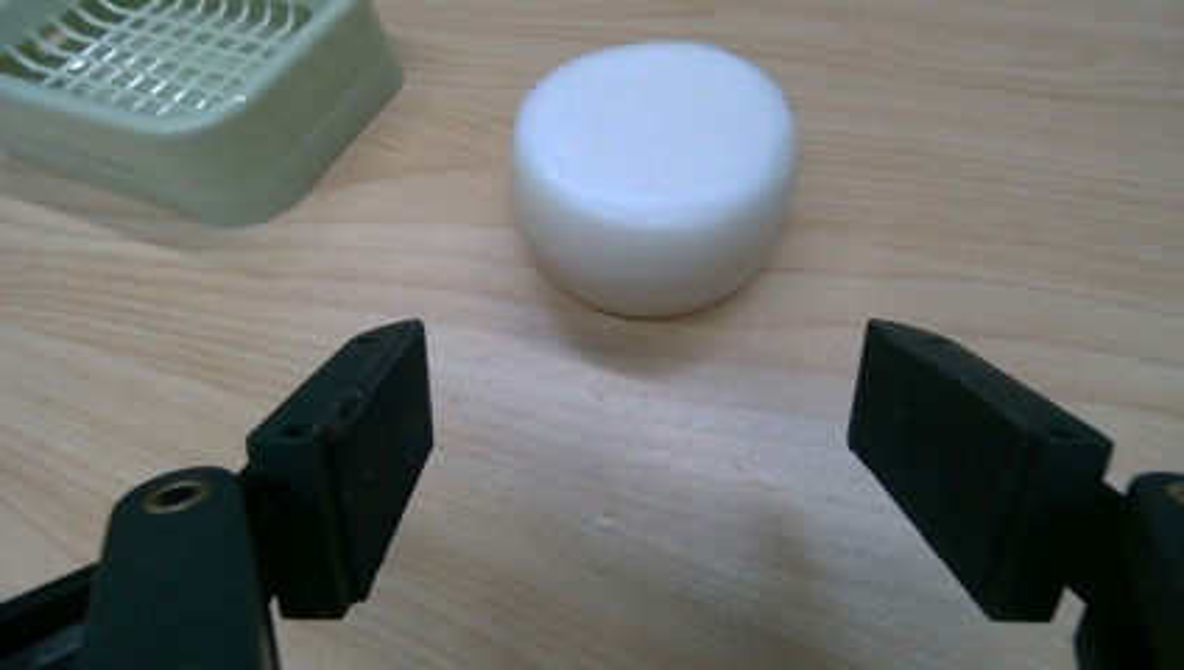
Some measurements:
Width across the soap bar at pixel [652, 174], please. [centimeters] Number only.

5.9

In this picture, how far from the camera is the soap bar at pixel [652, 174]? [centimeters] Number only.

12.4

